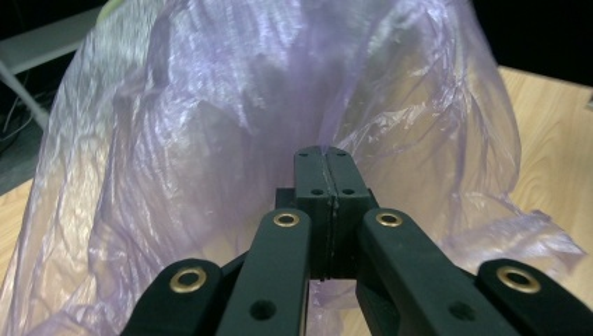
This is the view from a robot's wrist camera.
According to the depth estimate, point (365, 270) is 77 mm from the camera.
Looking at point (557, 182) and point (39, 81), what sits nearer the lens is point (557, 182).
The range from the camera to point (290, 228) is 70 mm.
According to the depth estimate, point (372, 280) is 74 mm from the camera.
